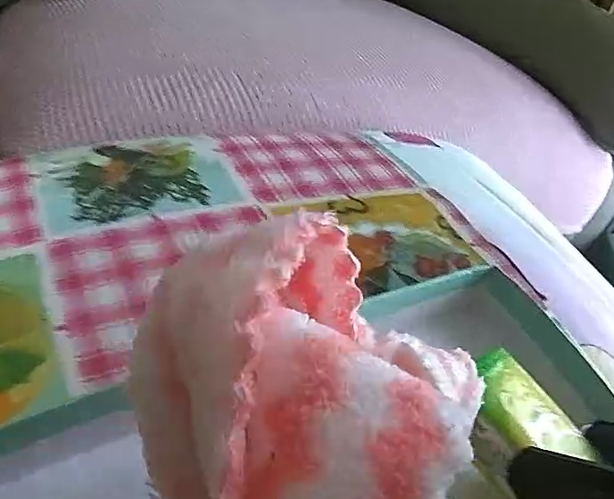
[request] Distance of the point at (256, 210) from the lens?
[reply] It's roughly 32.1 cm from the lens.
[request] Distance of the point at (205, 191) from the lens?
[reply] It's roughly 32.3 cm from the lens.
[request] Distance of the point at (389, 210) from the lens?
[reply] It's roughly 35.0 cm from the lens.
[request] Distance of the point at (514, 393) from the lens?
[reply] It's roughly 18.2 cm from the lens.
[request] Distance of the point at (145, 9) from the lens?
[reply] It's roughly 60.4 cm from the lens.
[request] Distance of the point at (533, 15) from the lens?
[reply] It's roughly 83.8 cm from the lens.
